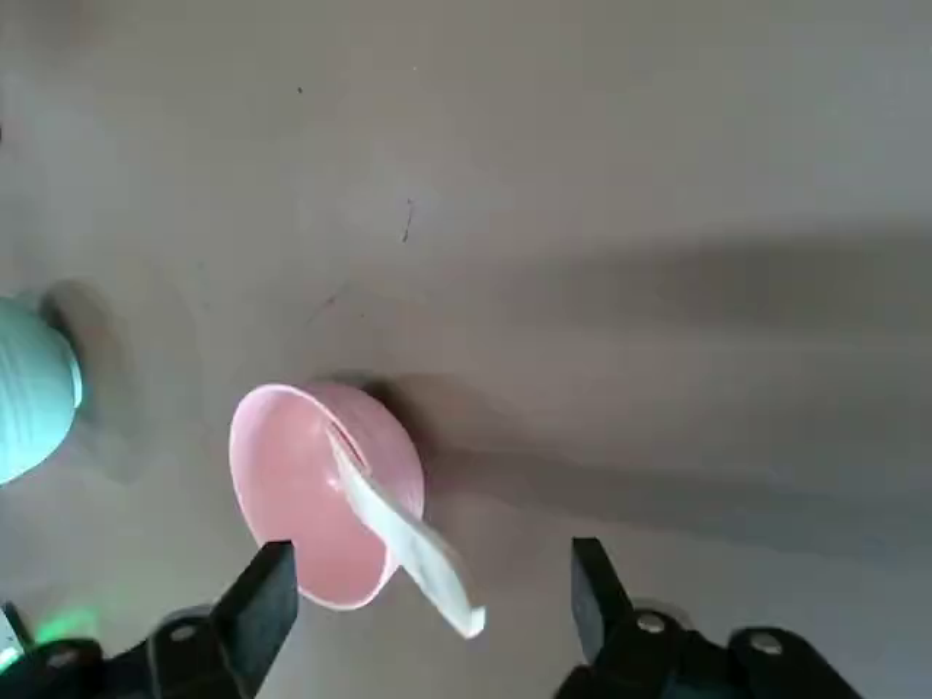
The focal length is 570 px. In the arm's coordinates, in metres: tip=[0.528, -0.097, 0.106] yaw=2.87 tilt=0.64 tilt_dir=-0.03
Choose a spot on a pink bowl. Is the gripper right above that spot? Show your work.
Pink bowl: at (286, 481)
Where the gripper would land: (596, 426)
Error right in the picture ≈ -0.173 m
Error up in the picture ≈ -0.062 m
Picture right, in the arm's axes = (cos(yaw), sin(yaw)) = (cos(2.87), sin(2.87)) = (-0.963, 0.268)
Picture up, in the arm's axes = (-sin(yaw), cos(yaw)) = (-0.268, -0.963)
Move = error right × picture right + error up × picture up = -0.173 × (-0.963, 0.268) + (-0.062) × (-0.268, -0.963) = (0.183, 0.013) m
Goal = tip + move = (0.528, -0.097) + (0.183, 0.013) = (0.711, -0.084) m
Length of the move = √(0.183² + 0.013²) = 0.183 m
Lined up (within 0.02 m)? 0.183 ≥ 0.02, so no
